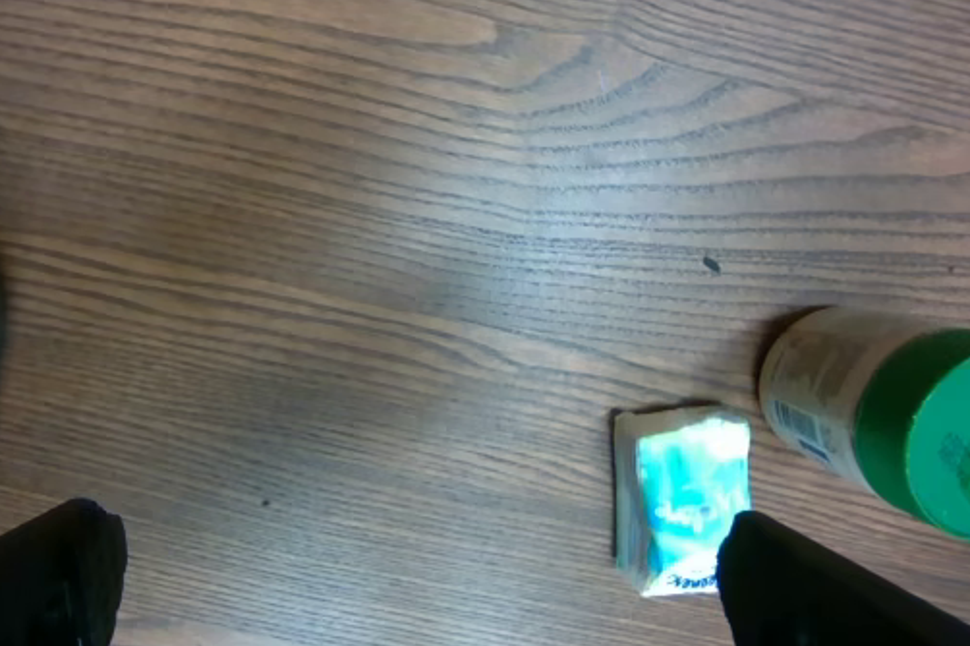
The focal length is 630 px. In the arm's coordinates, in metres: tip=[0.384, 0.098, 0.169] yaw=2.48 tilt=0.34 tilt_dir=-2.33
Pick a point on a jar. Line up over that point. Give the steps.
Jar: at (893, 391)
Spot straight below the gripper: (401, 346)
Offset right in the image ≈ 0.158 m
Offset up in the image ≈ -0.001 m
Image right, in the arm's axes = (cos(yaw), sin(yaw)) = (cos(2.48), sin(2.48)) = (-0.789, 0.614)
Image up, in the arm's axes = (-sin(yaw), cos(yaw)) = (-0.614, -0.789)
Move = offset right × image right + offset up × image up = 0.158 × (-0.789, 0.614) + (-0.001) × (-0.614, -0.789) = (-0.124, 0.098) m
Target = tip + move = (0.384, 0.098) + (-0.124, 0.098) = (0.260, 0.196) m
Length of the move = √((-0.124)² + 0.098²) = 0.158 m
Already lined up (within 0.02 m)? 0.158 ≥ 0.02, so no
